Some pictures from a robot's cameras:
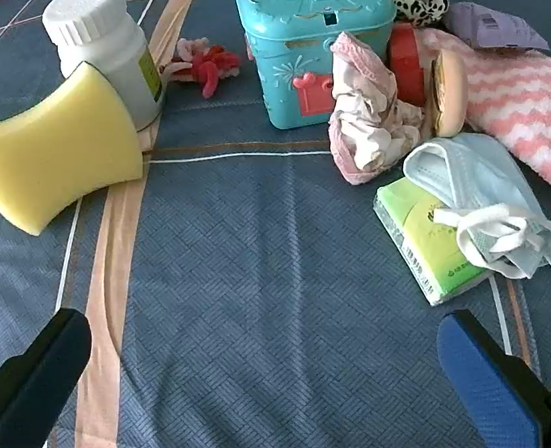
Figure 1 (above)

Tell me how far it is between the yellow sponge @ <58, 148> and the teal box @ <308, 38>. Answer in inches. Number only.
5.7

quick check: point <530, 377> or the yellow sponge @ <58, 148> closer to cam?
point <530, 377>

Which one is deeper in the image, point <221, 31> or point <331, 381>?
point <221, 31>

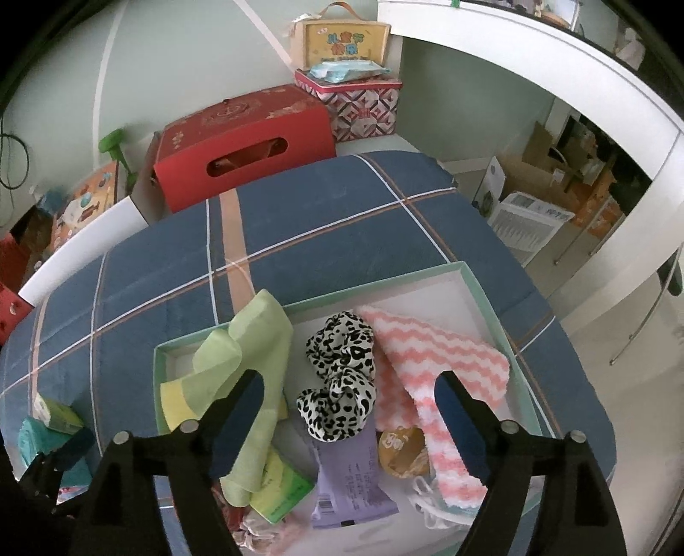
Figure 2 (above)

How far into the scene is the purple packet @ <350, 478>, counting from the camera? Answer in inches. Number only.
5.7

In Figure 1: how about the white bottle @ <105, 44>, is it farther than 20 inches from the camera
no

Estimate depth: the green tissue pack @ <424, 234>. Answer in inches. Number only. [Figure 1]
7.2

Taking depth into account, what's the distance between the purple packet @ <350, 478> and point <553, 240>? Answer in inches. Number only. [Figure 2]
49.7

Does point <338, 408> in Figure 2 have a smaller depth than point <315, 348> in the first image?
yes

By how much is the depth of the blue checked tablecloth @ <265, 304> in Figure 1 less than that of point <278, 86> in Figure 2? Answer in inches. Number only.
10.8

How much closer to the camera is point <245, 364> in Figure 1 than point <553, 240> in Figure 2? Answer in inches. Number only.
28.1

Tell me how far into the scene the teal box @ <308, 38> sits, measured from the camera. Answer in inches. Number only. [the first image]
7.2

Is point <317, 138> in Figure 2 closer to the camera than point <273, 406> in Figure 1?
no

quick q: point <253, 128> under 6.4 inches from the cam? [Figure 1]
no

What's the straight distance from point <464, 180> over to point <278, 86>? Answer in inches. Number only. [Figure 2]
35.0

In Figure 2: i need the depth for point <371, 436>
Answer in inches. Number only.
6.4

